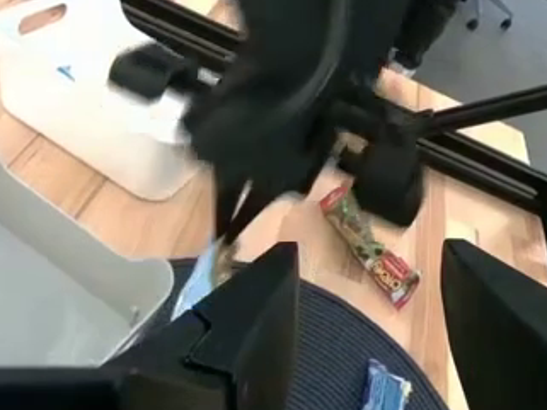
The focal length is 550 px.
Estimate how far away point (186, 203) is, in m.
0.491
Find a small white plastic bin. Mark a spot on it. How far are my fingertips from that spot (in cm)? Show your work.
Where the fingertips would meet: at (375, 269), depth ≈ 11.0 cm
Small white plastic bin: at (118, 130), depth ≈ 43.0 cm
Ahead = object depth − fingertip depth = 43.0 − 11.0 = 32.0 cm
Right of the fingertips ≈ -17.1 cm
Down from the fingertips ≈ -5.2 cm
Distance = √(ahead² + right² + down²) = √(32.0² + (-17.1)² + (-5.2)²) = 36.7 cm
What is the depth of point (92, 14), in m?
0.537
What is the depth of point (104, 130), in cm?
43.7
